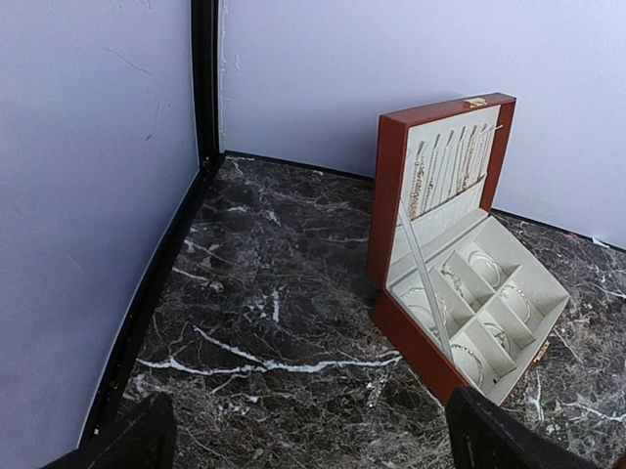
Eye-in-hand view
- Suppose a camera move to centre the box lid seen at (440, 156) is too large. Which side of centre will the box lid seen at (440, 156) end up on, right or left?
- left
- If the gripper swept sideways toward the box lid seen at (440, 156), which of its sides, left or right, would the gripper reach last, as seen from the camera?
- right
